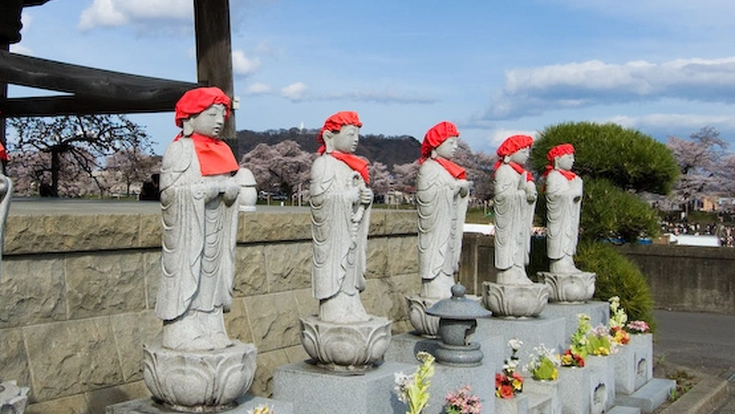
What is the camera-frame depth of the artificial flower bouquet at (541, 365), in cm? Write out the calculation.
Edges: (542, 344), (542, 381)
Physical span across the line of sight ≈ 32.5 cm
Span in pixels = 381 - 344 = 37 px
Focal length ≈ 860 px
Depth = focal length * physical span / span in pixels = 860 * 32.5 / 37 = 755.4 cm
